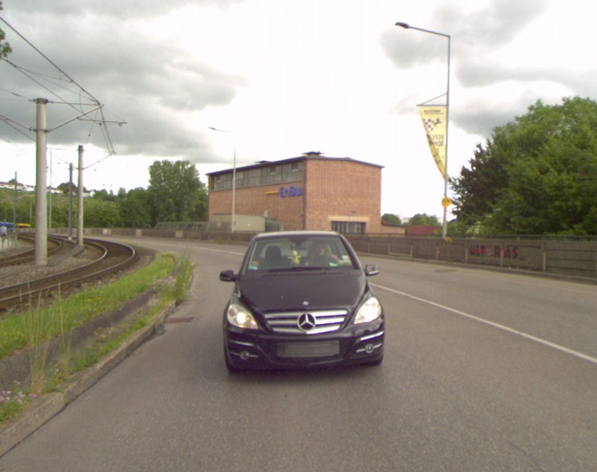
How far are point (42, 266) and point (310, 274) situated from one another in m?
16.7

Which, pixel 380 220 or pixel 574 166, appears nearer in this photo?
pixel 574 166

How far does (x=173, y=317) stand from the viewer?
1073 cm

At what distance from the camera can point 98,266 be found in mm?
23127

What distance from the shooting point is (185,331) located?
9.15 meters

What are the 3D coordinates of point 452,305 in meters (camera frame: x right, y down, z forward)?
(3.38, 1.49, 10.91)

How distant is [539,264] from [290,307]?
12.2 meters

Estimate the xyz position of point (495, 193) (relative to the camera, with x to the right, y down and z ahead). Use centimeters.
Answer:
(1256, -265, 3165)

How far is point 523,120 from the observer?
1572 inches

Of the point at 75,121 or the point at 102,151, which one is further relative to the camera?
the point at 102,151

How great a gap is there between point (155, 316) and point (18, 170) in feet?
271

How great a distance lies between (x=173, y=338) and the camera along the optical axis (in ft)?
28.2

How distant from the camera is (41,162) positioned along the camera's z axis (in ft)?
67.1

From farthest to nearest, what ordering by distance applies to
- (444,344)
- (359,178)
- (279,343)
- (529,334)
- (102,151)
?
(359,178) > (102,151) > (529,334) > (444,344) > (279,343)

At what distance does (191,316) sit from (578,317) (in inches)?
295

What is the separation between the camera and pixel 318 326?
5.08 meters

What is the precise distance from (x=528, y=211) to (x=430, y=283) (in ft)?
36.8

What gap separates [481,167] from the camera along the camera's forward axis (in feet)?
107

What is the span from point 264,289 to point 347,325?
1.14 m

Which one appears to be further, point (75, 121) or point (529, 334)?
point (75, 121)

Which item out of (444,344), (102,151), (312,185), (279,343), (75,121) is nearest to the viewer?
(279,343)

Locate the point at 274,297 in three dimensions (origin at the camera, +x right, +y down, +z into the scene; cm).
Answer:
(-24, 68, 566)

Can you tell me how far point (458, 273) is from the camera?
1776cm
